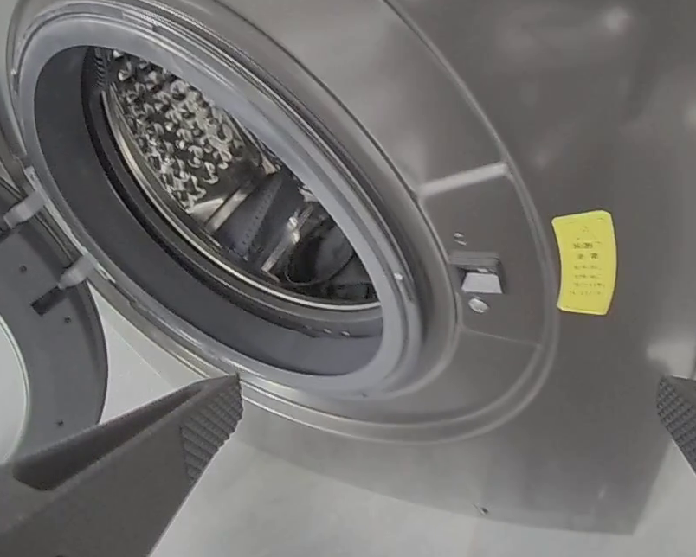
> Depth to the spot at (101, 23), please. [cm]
17.3
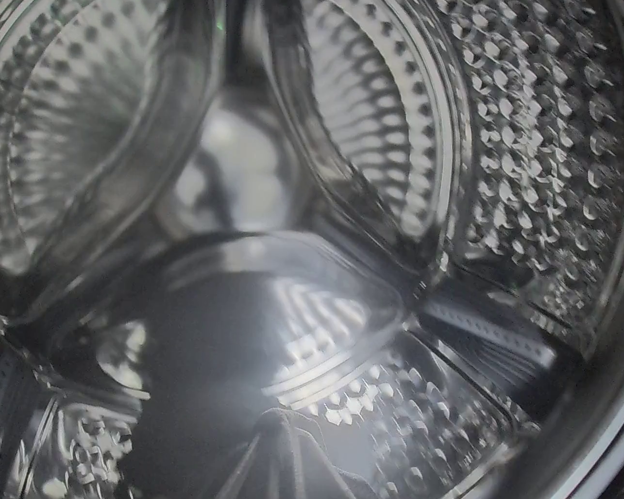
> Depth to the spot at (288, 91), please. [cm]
16.2
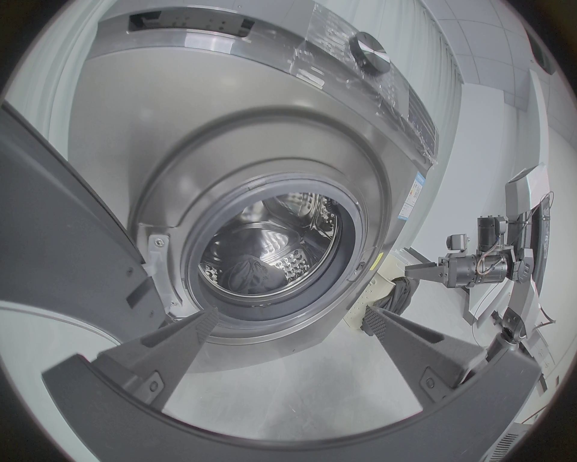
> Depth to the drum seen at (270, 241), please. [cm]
57.7
